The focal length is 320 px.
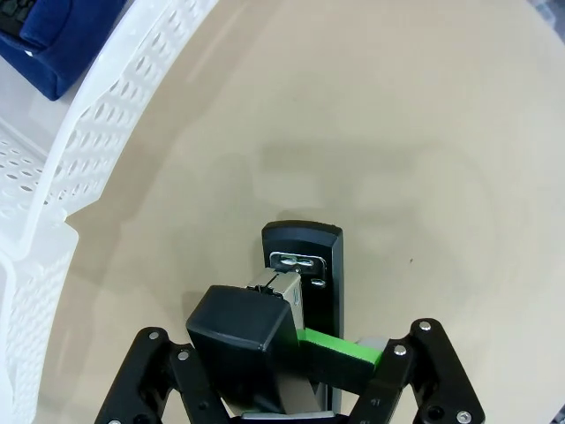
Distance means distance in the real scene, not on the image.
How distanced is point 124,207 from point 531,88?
26.7 centimetres

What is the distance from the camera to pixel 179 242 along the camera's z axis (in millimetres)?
162

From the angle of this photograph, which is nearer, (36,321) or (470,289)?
(36,321)

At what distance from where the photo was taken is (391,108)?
156 millimetres

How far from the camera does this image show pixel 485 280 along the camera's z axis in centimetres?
17.7

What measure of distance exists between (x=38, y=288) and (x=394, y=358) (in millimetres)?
155

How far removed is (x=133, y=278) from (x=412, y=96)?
0.182 meters

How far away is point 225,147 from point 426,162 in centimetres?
10.7

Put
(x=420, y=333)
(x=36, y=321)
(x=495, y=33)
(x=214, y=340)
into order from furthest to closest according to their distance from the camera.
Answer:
(x=495, y=33)
(x=36, y=321)
(x=420, y=333)
(x=214, y=340)

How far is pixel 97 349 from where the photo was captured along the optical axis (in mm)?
169

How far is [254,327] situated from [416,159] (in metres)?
0.128

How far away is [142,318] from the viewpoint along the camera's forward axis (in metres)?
0.167

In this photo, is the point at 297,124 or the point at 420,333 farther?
the point at 297,124

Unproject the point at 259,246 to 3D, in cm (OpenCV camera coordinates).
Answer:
(-1.2, 1.5, 16.4)

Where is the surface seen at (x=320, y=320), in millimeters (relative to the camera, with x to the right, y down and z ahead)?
(15, 41, 123)

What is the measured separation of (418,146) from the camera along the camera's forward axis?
6.32 inches

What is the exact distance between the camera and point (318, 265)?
0.113 m

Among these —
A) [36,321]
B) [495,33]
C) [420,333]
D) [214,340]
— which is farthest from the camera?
[495,33]

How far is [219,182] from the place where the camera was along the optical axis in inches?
6.22

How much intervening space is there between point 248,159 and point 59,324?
0.162 meters

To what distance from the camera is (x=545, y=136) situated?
16.4 centimetres

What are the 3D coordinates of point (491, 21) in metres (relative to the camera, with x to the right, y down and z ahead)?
(0.136, -0.128, 0.149)

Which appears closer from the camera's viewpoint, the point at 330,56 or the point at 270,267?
the point at 270,267
